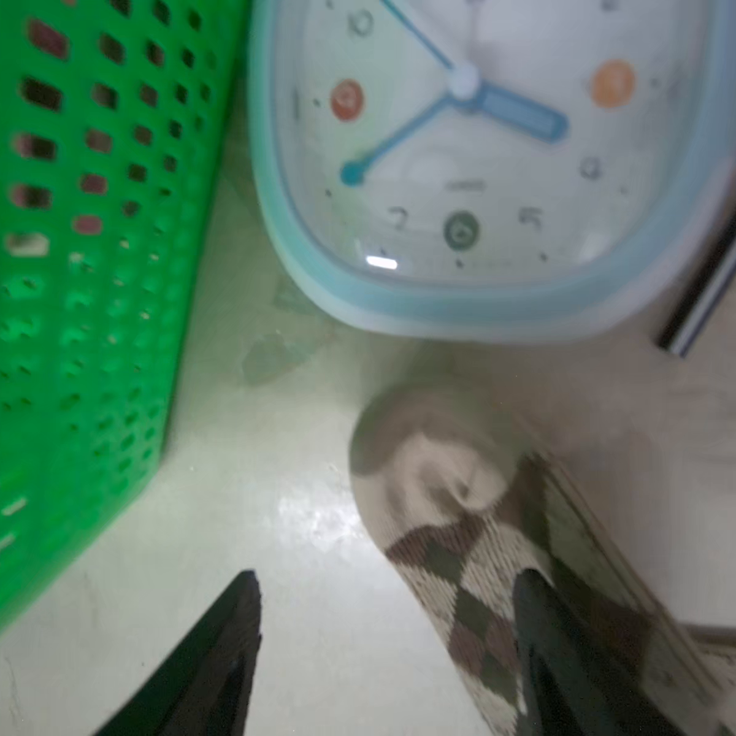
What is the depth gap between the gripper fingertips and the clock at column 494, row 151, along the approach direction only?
3.2 centimetres
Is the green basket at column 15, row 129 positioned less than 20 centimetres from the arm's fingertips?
Yep
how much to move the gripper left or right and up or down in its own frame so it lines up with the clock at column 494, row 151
2.1 centimetres right, 8.6 centimetres up
